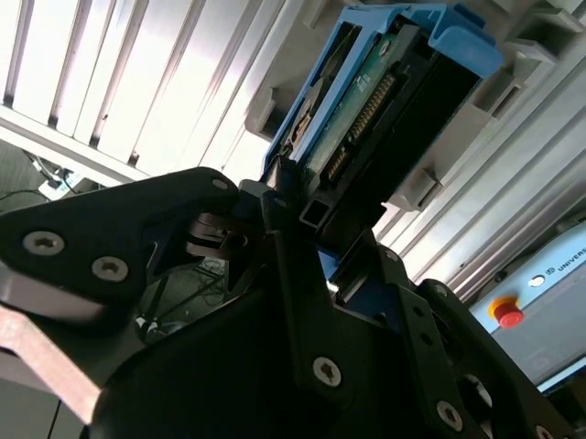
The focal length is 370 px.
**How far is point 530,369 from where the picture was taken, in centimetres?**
51.4 centimetres

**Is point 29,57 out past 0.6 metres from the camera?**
no

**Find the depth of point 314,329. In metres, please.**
0.073 metres

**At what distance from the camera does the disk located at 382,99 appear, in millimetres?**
106 millimetres

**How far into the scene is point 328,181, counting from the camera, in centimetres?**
11.8 centimetres

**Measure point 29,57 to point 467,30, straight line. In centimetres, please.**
37.3 centimetres

